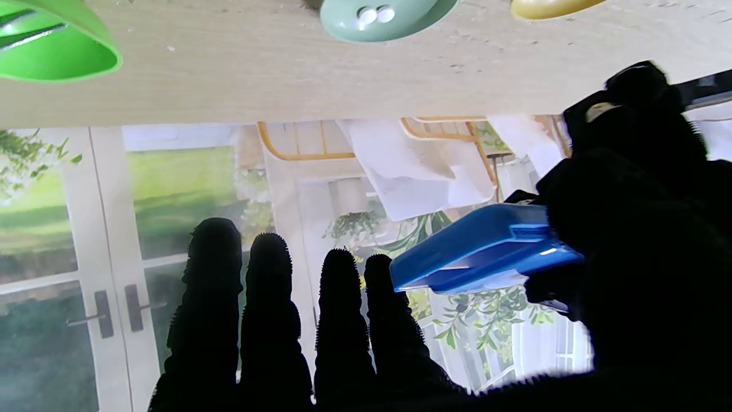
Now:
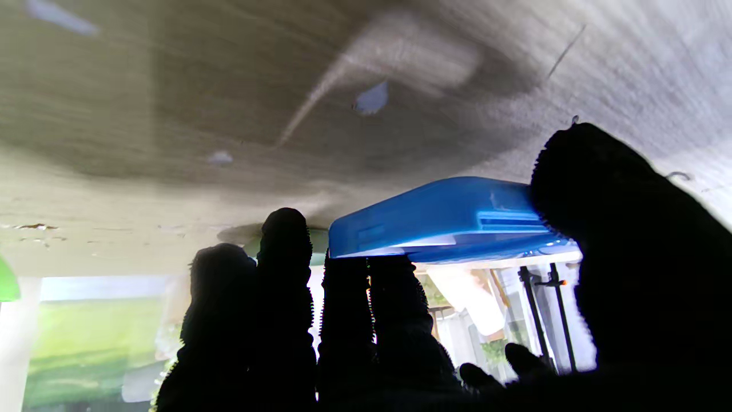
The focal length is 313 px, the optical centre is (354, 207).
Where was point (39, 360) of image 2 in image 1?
[140, 201]
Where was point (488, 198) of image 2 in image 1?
moved
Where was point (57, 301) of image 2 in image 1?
[140, 151]
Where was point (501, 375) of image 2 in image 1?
hidden
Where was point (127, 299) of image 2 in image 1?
[201, 148]
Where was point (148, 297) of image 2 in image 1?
[219, 146]
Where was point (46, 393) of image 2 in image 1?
[154, 227]
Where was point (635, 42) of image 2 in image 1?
out of view
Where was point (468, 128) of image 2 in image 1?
out of view
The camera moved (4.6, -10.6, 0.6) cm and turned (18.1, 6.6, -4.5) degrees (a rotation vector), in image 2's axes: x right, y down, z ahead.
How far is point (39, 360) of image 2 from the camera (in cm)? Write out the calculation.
Match in image 1: (140, 201)
Lens distortion: too large to triangulate
Estimated depth ≈ 42.7 cm
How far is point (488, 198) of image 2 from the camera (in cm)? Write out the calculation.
Match in image 1: it moved, so can't triangulate
Estimated depth ≈ 8.1 cm
